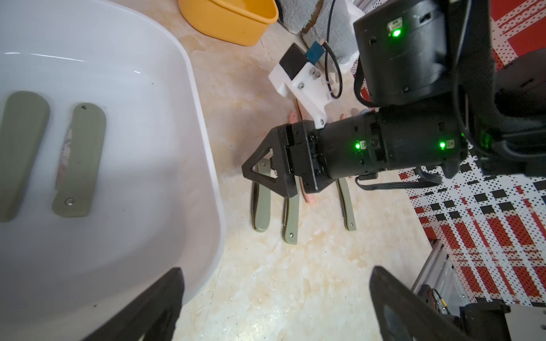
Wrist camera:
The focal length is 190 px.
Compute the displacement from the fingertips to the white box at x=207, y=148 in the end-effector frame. 0.061 m to the left; 0.025 m up; 0.100 m forward
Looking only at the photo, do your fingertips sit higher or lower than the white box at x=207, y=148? lower
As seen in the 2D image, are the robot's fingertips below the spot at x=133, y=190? yes
